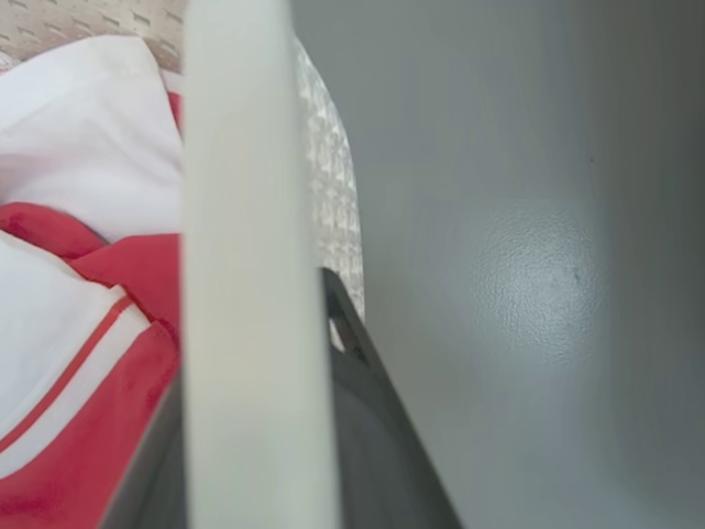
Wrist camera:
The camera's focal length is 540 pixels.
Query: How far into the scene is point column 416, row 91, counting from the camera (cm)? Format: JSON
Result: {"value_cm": 21.5}
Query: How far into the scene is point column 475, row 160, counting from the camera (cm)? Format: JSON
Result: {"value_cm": 21.1}
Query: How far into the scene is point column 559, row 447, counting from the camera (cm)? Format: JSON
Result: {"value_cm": 21.6}
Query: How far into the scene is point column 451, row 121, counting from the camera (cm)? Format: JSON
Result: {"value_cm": 21.3}
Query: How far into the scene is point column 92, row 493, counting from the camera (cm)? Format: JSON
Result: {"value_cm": 16.4}
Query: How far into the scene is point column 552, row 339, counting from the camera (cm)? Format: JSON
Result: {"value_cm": 21.3}
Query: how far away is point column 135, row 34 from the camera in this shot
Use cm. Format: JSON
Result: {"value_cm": 16.7}
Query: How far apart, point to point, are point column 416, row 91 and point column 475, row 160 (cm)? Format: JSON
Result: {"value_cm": 3.6}
